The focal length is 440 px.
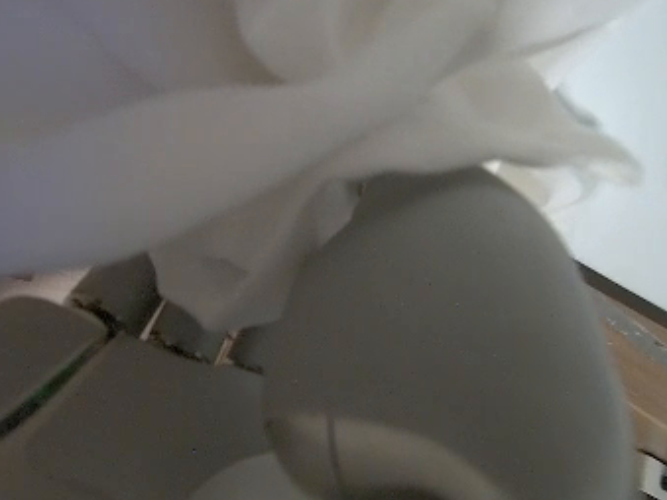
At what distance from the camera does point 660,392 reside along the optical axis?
13.99 inches

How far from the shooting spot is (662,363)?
11.78 inches

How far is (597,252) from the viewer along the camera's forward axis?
0.634ft

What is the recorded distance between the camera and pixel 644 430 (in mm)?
486

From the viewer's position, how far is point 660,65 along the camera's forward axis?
0.113 metres

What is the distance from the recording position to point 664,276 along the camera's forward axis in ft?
0.621
